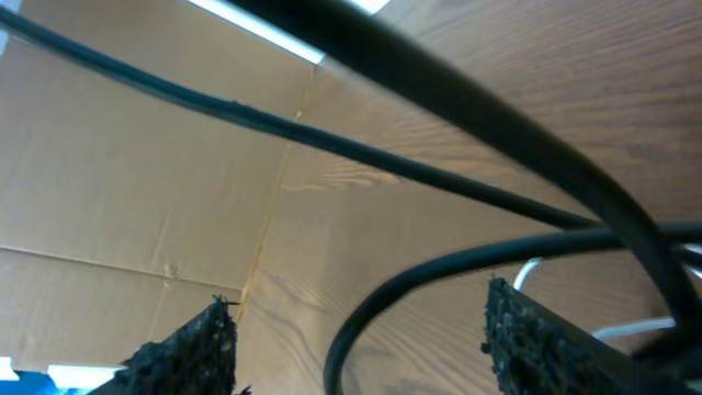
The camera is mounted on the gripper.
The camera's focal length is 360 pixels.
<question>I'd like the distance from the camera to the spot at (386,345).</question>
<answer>36 centimeters</answer>
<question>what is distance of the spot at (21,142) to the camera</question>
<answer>66 centimeters</answer>
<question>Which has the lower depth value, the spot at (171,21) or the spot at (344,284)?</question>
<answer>the spot at (344,284)</answer>
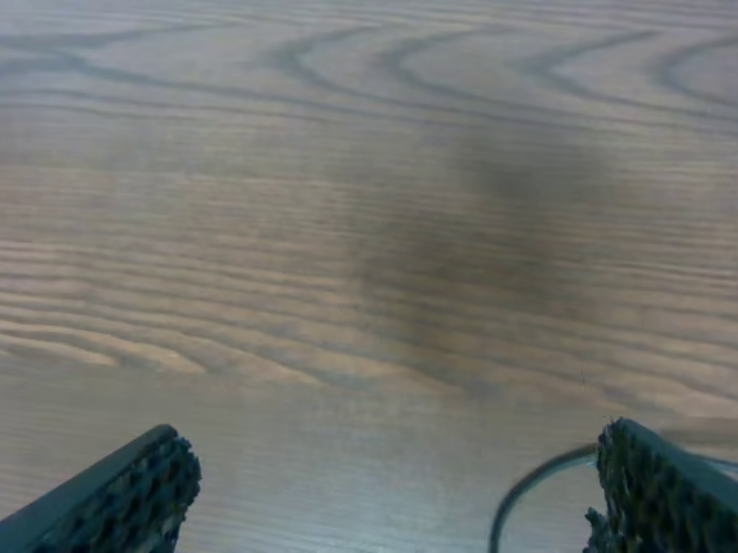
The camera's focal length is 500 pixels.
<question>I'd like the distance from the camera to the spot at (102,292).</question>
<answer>34 centimeters</answer>
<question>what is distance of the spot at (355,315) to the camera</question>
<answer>32 centimeters</answer>
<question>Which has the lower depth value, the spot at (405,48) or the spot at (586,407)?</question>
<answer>the spot at (586,407)</answer>
